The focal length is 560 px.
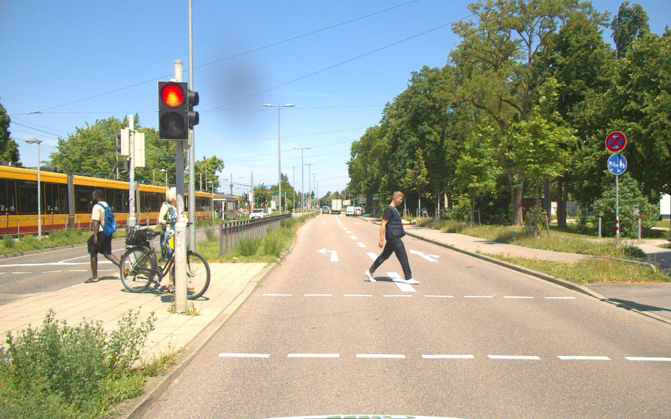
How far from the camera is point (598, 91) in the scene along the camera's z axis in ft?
120

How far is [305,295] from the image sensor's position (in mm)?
9611

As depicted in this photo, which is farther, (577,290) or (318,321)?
(577,290)

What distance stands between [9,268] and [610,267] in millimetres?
15284

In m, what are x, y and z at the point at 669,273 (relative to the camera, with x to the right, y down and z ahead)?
(6.82, 1.33, 11.71)

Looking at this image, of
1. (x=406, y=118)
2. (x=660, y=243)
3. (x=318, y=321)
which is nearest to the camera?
(x=318, y=321)

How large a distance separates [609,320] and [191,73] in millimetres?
11935

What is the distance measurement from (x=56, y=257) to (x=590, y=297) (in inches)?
650

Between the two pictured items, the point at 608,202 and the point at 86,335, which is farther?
the point at 608,202

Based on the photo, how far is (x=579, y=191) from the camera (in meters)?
32.2

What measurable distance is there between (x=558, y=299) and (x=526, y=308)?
1.18 meters

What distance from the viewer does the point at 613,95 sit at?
104 ft

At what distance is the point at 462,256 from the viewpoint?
18.1 meters

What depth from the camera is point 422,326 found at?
23.8ft

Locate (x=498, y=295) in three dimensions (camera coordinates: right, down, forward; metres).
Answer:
(2.78, 1.50, 9.94)

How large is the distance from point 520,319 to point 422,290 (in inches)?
112

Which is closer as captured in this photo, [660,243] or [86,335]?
[86,335]

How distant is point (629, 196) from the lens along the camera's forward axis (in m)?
26.4

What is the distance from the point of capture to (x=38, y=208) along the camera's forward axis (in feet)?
75.7

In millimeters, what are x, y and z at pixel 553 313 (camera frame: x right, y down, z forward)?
(3142, 1510, 8344)

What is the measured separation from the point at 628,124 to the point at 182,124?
27.1 metres

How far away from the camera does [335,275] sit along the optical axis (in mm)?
12607

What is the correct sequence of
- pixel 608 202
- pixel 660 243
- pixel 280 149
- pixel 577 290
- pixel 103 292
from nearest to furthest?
pixel 103 292 → pixel 577 290 → pixel 660 243 → pixel 608 202 → pixel 280 149
